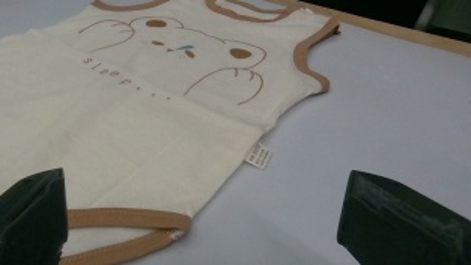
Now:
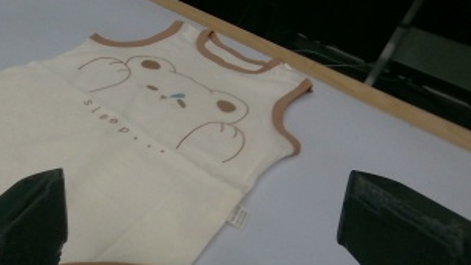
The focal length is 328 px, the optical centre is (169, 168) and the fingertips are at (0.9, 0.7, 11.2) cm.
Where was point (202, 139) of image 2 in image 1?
[214, 84]
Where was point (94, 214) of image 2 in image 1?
[89, 162]
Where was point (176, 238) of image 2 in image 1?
[184, 180]
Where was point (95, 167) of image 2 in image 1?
[93, 118]
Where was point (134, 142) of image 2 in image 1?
[137, 92]
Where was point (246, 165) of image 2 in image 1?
[266, 105]
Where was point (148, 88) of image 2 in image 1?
[153, 43]
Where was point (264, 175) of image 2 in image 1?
[287, 113]
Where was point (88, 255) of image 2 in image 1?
[81, 202]
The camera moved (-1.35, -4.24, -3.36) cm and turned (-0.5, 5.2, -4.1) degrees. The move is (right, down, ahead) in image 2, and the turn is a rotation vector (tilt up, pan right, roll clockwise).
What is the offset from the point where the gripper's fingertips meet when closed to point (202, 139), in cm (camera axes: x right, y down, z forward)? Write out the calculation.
In image 1: (214, 84)
Lens distortion: small
Corrected for the turn = (214, 84) rotated by (0.5, -5.2, 4.1) degrees = (190, 84)
Parallax in y = 84 − 139 = -55 px
Pixels from centre = 84 − 168 = -84 px
Depth = (focal length × move down − pixels from centre × move ahead) ÷ parallax = (328 × (-4.24) − (-84) × (-3.36)) ÷ (-55) = (-1390.72 − 282.24) ÷ (-55) = -1672.96 ÷ (-55) = 30.4 cm
Right of the camera = (x − centre x) × depth ÷ focal length = (202 − 169) × 30.4 ÷ 328 = 3.1 cm
Down from the camera = (y − centre y) × depth ÷ focal length = (139 − 168) × 30.4 ÷ 328 = -2.7 cm
From the fingertips = (right, down, depth) − fingertips = (3.1, -2.7, 30.4) − (0.9, 0.7, 11.2) = (2.2, -3.4, 19.2) cm
Between the fingers? no
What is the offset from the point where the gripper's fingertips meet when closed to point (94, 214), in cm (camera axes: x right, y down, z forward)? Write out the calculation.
In image 1: (89, 162)
Lens distortion: small
Corrected for the turn = (89, 162) rotated by (0.5, -5.2, 4.1) degrees = (57, 152)
Parallax in y = 152 − 214 = -62 px
Pixels from centre = 152 − 168 = -16 px
Depth = (focal length × move down − pixels from centre × move ahead) ÷ parallax = (328 × (-4.24) − (-16) × (-3.36)) ÷ (-62) = (-1390.72 − 53.76) ÷ (-62) = -1444.48 ÷ (-62) = 23.3 cm
Right of the camera = (x − centre x) × depth ÷ focal length = (94 − 169) × 23.3 ÷ 328 = -5.3 cm
Down from the camera = (y − centre y) × depth ÷ focal length = (214 − 168) × 23.3 ÷ 328 = 3.3 cm
From the fingertips = (right, down, depth) − fingertips = (-5.3, 3.3, 23.3) − (0.9, 0.7, 11.2) = (-6.2, 2.6, 12.1) cm
Between the fingers? no
